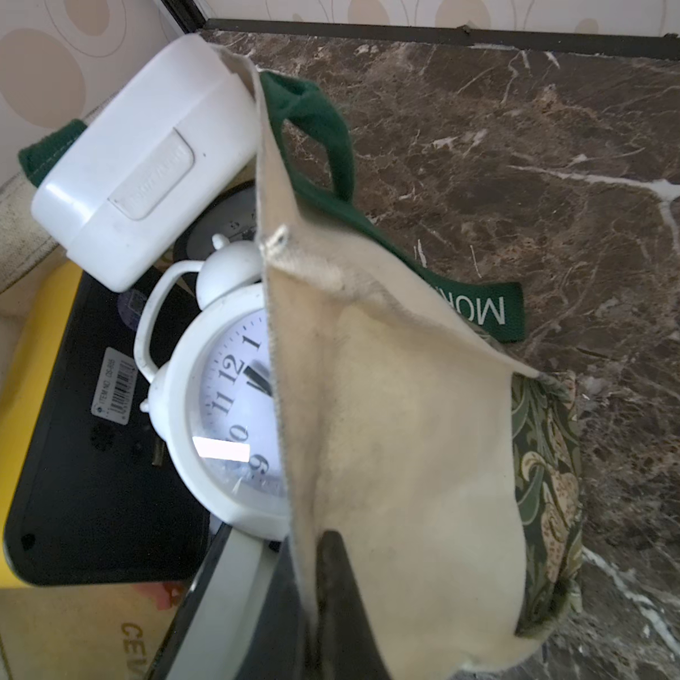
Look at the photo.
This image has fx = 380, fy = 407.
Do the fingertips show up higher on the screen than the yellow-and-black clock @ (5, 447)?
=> No.
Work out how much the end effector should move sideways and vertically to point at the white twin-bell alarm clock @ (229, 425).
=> Left 3.1 centimetres, up 0.0 centimetres.
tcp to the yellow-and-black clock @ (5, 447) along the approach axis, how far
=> 4.9 centimetres.
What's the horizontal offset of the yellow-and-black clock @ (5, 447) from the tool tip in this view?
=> Left 11.8 centimetres.
